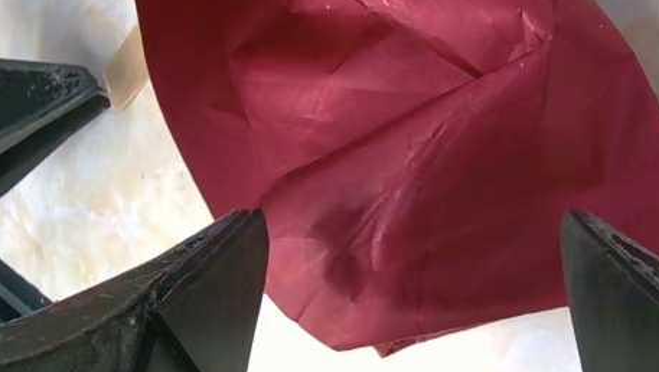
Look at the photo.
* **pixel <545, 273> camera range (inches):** 6.1
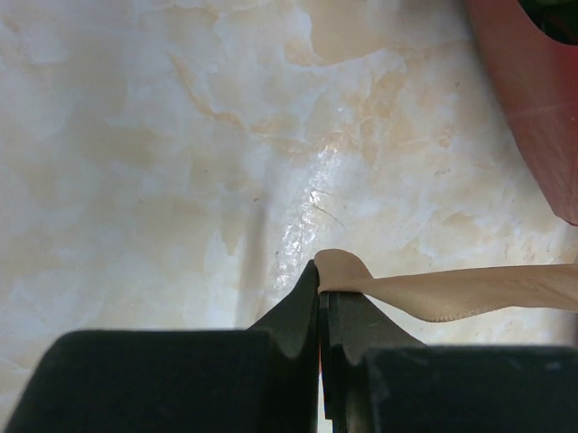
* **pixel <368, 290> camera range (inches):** 4.2
